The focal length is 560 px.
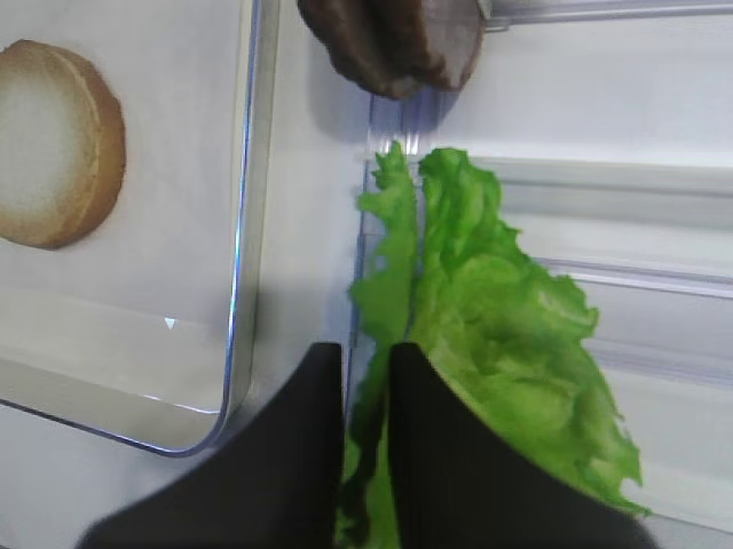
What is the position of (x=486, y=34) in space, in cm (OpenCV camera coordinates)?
(4.1, -7.8, 19.7)

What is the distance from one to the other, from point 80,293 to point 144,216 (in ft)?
0.18

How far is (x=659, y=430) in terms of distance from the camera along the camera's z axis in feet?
0.59

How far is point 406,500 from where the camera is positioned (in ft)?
0.31

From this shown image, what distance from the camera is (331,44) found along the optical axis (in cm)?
14.0

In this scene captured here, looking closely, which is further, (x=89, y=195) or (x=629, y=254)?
(x=89, y=195)

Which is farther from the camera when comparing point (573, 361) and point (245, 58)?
point (245, 58)

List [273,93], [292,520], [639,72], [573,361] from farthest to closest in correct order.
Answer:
[273,93] > [639,72] > [573,361] > [292,520]

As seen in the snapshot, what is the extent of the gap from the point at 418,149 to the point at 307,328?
85 mm

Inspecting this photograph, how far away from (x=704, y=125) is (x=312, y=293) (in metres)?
0.15

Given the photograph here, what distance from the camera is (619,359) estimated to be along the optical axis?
18.3 cm

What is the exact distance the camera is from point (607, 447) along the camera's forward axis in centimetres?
10.9

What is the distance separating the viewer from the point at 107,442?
0.900 feet

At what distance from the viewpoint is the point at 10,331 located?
298 mm

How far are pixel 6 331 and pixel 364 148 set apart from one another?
0.731ft

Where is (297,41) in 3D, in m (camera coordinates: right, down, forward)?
(-0.029, -0.088, 0.228)

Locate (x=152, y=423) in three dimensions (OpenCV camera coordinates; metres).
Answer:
(-0.095, 0.073, 0.246)

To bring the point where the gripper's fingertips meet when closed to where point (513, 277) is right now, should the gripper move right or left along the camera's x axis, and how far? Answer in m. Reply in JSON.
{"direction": "right", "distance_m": 0.029}

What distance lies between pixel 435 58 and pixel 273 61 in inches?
4.18

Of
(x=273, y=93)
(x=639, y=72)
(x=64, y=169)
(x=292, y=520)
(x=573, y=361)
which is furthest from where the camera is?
(x=64, y=169)

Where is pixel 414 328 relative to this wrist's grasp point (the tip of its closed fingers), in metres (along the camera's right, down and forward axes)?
(0.011, -0.007, 0.016)

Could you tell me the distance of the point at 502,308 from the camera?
114 millimetres

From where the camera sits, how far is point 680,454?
0.18 meters

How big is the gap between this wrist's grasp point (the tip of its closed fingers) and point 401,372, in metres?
0.02

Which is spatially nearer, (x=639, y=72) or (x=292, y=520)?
(x=292, y=520)

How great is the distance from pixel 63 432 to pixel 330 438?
247 millimetres

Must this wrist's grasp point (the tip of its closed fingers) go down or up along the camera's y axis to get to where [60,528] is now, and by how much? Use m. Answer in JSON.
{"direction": "down", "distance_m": 0.115}
